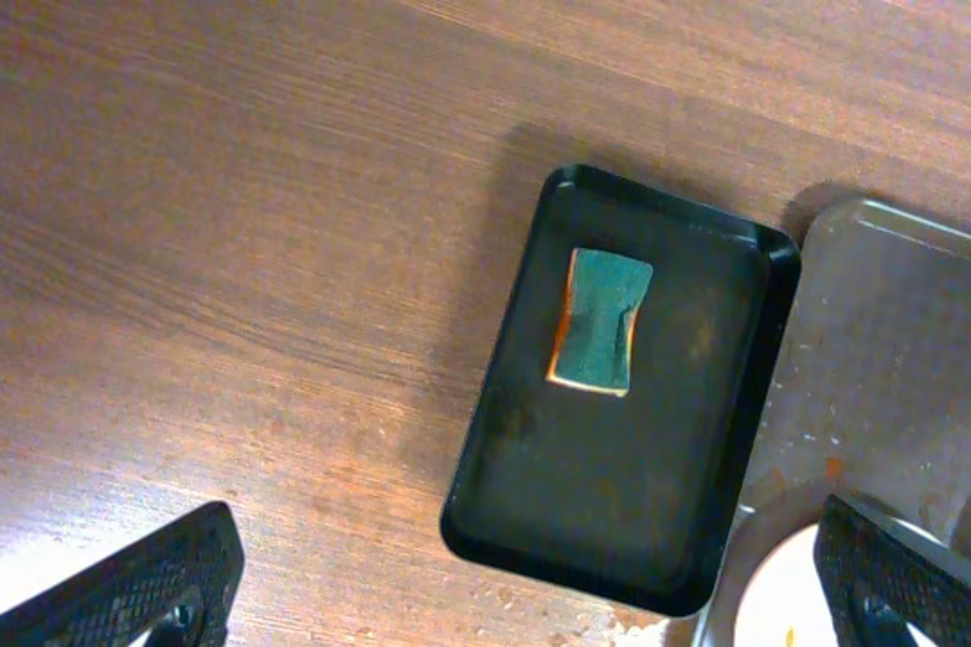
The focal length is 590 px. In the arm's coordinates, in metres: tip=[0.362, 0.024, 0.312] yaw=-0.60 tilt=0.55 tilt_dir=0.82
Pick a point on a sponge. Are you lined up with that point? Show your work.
Sponge: pixel (608, 277)
Where the gripper would land: (491, 410)
Gap right in the image ≈ 0.079 m
Gap up in the image ≈ 0.092 m
Image right, in the arm's axes = (cos(yaw), sin(yaw)) = (cos(-0.60), sin(-0.60)) = (0.825, -0.565)
Image up, in the arm's axes = (-sin(yaw), cos(yaw)) = (0.565, 0.825)
Move = gap right · image right + gap up · image up = 0.079 · (0.825, -0.565) + 0.092 · (0.565, 0.825) = (0.117, 0.031) m
Target = tip + move = (0.362, 0.024) + (0.117, 0.031) = (0.479, 0.055) m
Length of the move = √(0.117² + 0.031²) = 0.121 m
Lined up (within 0.02 m)? 0.121 ≥ 0.02, so no
